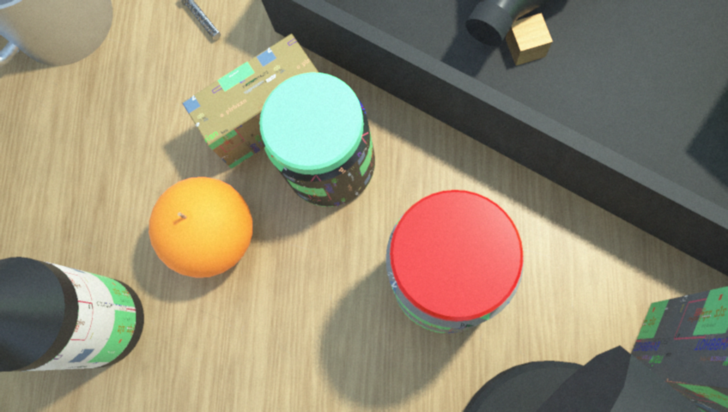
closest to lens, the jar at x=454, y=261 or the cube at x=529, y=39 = The jar.
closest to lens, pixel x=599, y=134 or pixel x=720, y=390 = Pixel x=720, y=390.
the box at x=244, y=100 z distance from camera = 443 mm.
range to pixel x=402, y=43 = 425 mm.
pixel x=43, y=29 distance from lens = 477 mm.
